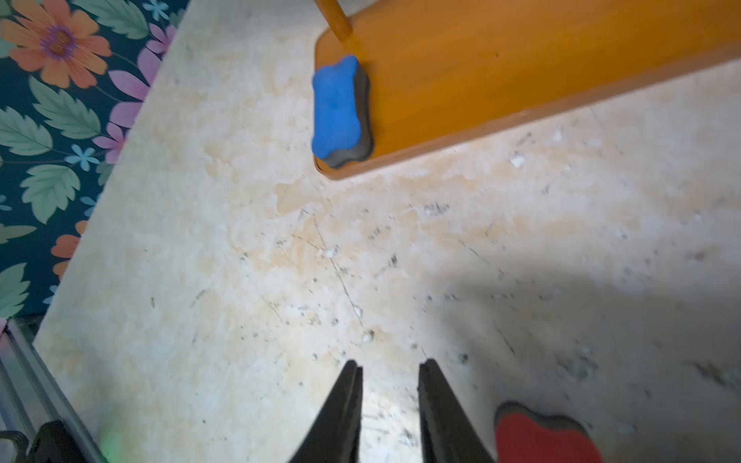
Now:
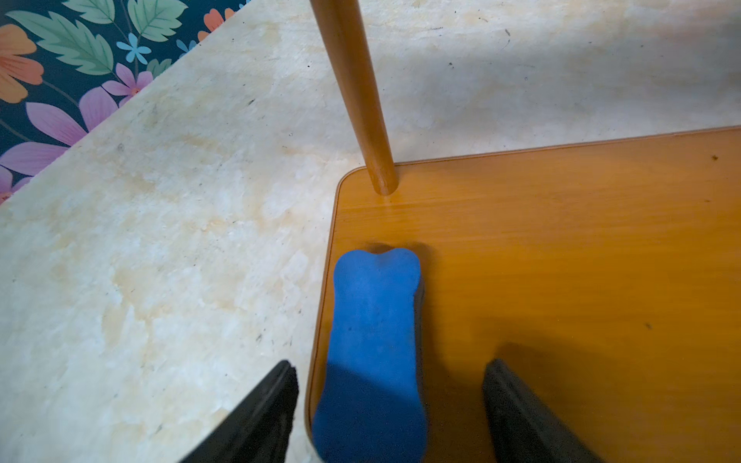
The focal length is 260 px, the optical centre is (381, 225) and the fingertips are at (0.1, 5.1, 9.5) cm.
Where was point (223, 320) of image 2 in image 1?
[267, 148]
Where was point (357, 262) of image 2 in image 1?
[323, 71]
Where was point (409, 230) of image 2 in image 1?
[361, 55]
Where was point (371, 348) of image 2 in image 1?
[334, 106]
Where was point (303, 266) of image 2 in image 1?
[305, 105]
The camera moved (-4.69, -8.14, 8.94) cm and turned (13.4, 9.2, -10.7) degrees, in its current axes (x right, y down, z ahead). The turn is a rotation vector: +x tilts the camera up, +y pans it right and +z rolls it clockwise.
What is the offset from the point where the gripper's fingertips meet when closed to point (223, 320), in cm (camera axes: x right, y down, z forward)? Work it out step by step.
In image 1: (267, 148)
Lens distortion: small, but non-square pixels can throw off triangulation
Depth ≈ 14.0 cm
Right of the camera ≈ -8.5 cm
Down from the camera ≈ 4.8 cm
Offset = (right, down, depth) - fingertips = (-8.5, 4.8, 14.0) - (0.1, 5.1, 9.5) = (-8.6, -0.3, 4.5) cm
Between the fingers? no
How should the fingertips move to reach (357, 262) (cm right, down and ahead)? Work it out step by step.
In image 1: (323, 71)
Lens distortion: small, but non-square pixels can throw off triangulation
Depth ≈ 11.1 cm
Right of the camera = (x - centre x) × depth / focal length = (357 - 381) × 11.1 / 260 = -1.0 cm
Down from the camera = (y - centre y) × depth / focal length = (262 - 225) × 11.1 / 260 = 1.6 cm
Offset = (right, down, depth) - fingertips = (-1.0, 1.6, 11.1) - (0.1, 5.1, 9.5) = (-1.1, -3.5, 1.6) cm
Between the fingers? no
